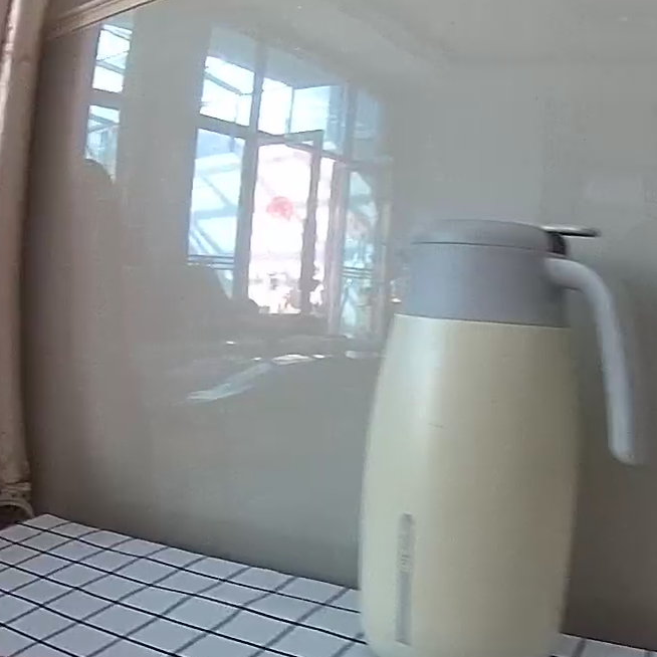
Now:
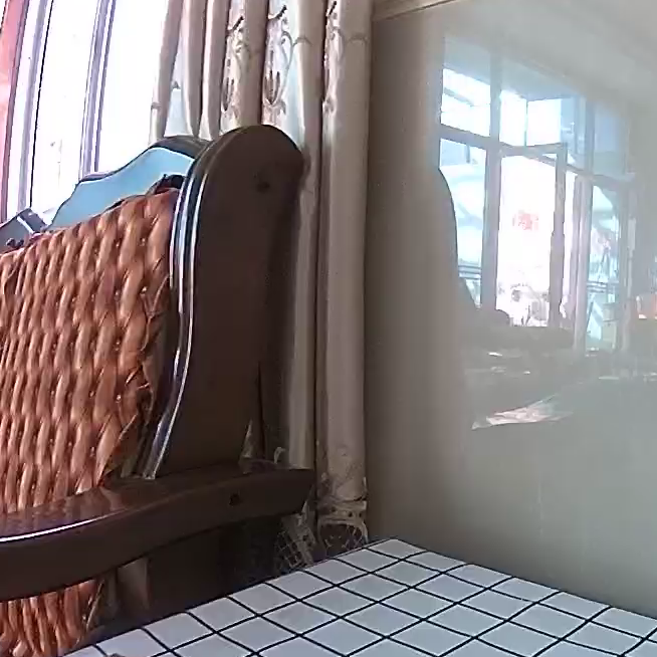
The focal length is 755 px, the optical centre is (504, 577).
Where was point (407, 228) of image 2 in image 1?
[56, 231]
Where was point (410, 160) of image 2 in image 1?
[68, 168]
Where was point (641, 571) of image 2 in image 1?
[238, 523]
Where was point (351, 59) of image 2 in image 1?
[18, 80]
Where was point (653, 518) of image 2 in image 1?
[243, 474]
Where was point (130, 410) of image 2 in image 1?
out of view
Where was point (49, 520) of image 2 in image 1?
out of view
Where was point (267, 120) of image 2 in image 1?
out of view
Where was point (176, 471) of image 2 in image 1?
out of view
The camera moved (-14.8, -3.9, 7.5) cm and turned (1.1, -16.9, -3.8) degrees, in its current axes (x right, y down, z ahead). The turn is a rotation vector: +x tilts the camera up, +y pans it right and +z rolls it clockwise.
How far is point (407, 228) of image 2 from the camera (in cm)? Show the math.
Same point in image 1: (56, 231)
Lens distortion: too large to triangulate
Estimated depth: about 65.7 cm
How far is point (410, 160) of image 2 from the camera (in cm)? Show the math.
Same point in image 1: (68, 168)
Lens distortion: too large to triangulate
Estimated depth: about 63.4 cm
